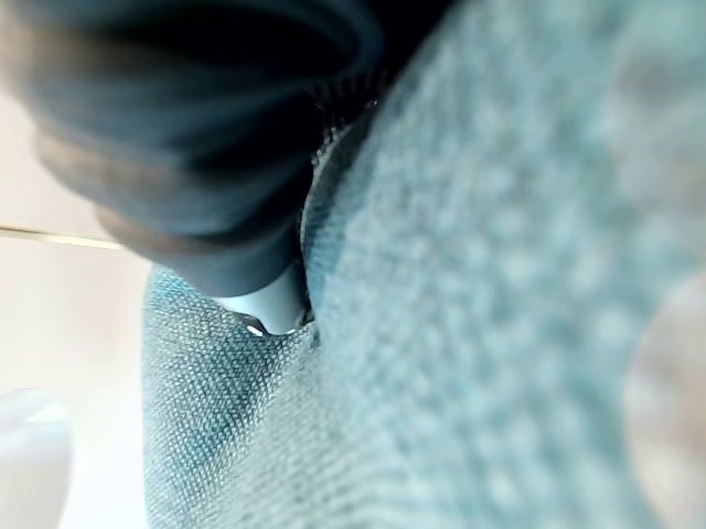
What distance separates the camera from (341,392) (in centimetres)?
8.9

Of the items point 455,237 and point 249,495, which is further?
point 249,495

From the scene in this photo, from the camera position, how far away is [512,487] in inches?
2.04

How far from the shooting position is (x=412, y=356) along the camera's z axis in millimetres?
68

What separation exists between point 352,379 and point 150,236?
0.060m

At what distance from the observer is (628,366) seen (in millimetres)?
42

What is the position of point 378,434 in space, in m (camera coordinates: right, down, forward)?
(0.009, 0.033, 0.075)

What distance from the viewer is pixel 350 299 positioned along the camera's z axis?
85mm

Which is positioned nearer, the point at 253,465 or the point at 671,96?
the point at 671,96

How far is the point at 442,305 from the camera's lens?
0.201 feet

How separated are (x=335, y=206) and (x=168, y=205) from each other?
1.48 inches

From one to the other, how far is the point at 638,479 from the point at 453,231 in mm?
40

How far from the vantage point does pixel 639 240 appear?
4.1 centimetres

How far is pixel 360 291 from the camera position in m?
0.081

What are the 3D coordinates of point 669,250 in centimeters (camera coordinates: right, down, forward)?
(3.6, -0.3, 3.8)

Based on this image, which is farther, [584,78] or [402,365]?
[402,365]

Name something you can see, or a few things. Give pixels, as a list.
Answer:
- cushion [496,276]
